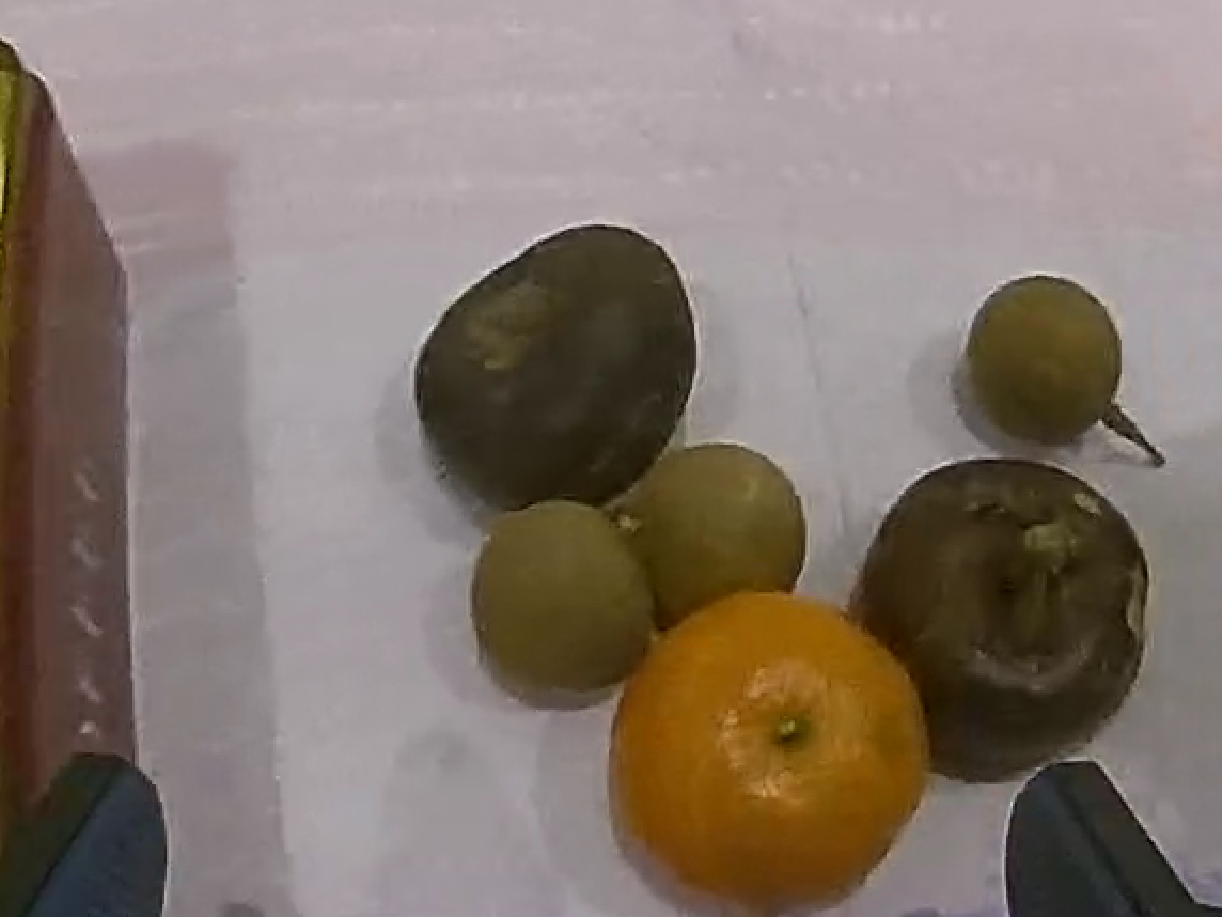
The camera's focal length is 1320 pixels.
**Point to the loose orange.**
(768,757)

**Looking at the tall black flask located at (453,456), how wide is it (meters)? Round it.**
I can't tell, because I don't see any tall black flask.

